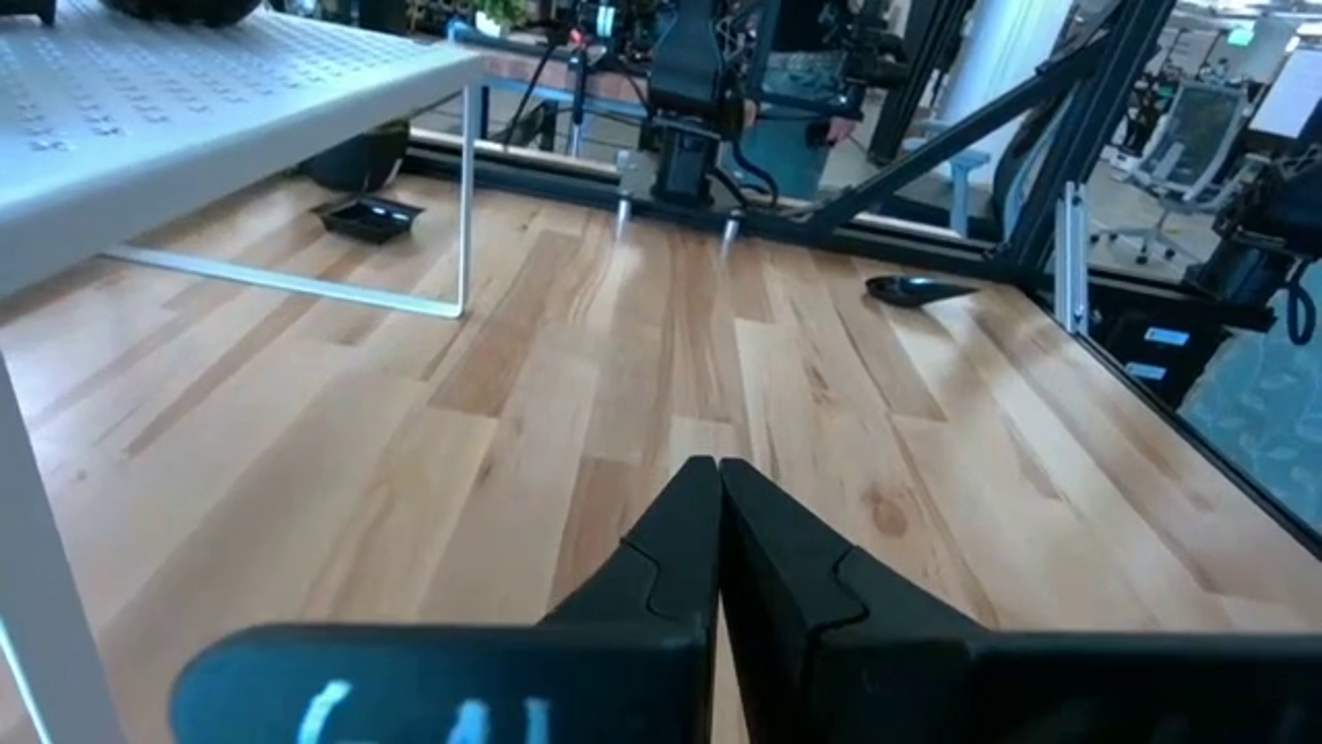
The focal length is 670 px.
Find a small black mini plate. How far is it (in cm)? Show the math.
Position in the image: (368, 218)
Endpoints: (322, 206), (410, 228)
Apparent size = sqrt((410 - 322)**2 + (228 - 206)**2) = 91 px
Real size ~ 7.3 cm
Depth = focal length * real size / apparent size = 670 * 7.3 / 91 = 53.7 cm
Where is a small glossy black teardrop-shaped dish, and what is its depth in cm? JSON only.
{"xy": [901, 290], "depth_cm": 60.8}
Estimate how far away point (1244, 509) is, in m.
0.40
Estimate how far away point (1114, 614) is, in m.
0.30
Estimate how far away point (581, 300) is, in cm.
49.7
